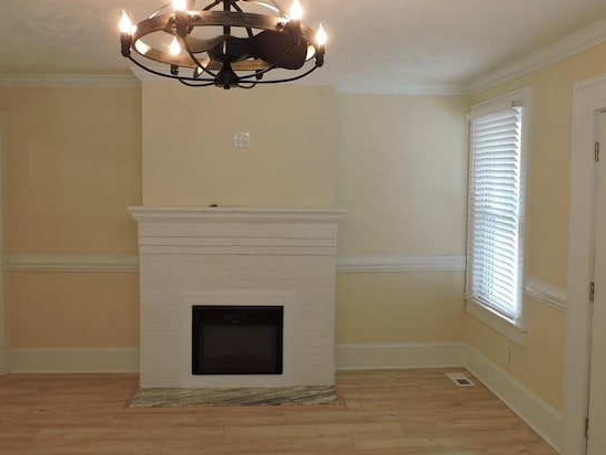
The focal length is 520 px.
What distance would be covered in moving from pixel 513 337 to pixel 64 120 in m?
3.83

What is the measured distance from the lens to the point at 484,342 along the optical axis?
4.26 metres

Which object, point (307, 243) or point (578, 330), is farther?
point (307, 243)

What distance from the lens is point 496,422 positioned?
358 centimetres

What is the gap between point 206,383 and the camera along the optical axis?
4057mm

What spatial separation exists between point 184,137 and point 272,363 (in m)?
1.89

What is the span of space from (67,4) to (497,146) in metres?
3.01

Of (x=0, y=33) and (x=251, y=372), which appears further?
(x=251, y=372)

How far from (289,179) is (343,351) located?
1.58 metres

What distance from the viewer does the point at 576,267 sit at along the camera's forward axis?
9.77 ft

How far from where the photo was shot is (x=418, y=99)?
14.6ft

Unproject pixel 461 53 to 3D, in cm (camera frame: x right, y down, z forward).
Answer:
(102, -112, 336)

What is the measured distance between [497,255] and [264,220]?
70.2 inches

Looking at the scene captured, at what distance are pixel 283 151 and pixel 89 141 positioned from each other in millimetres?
1604

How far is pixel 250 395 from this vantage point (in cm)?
394

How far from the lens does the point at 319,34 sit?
1.54 meters

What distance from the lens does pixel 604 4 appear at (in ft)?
8.01

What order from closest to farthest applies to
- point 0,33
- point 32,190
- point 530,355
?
1. point 0,33
2. point 530,355
3. point 32,190

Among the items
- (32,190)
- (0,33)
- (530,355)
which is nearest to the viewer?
(0,33)

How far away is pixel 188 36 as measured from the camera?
1.42 m

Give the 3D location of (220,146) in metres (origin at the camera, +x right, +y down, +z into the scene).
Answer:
(-0.65, -0.63, 4.05)

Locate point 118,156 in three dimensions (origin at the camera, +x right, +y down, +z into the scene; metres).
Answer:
(-1.52, -0.59, 4.27)

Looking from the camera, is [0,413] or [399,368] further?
[399,368]
